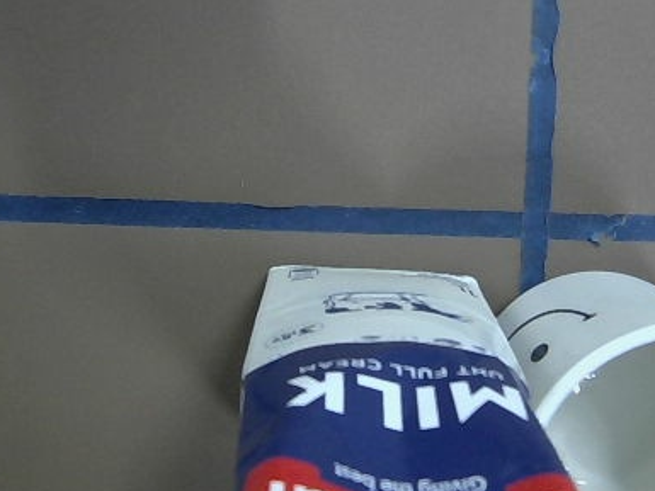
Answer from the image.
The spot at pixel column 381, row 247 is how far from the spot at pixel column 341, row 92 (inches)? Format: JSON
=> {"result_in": 2.3}
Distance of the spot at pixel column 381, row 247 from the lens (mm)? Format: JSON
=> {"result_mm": 290}
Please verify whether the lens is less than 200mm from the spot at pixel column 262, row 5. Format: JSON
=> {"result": false}
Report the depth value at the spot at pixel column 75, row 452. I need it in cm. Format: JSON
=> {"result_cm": 30.3}
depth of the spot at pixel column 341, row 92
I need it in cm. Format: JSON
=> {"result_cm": 28.1}
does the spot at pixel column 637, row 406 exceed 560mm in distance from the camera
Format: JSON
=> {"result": false}
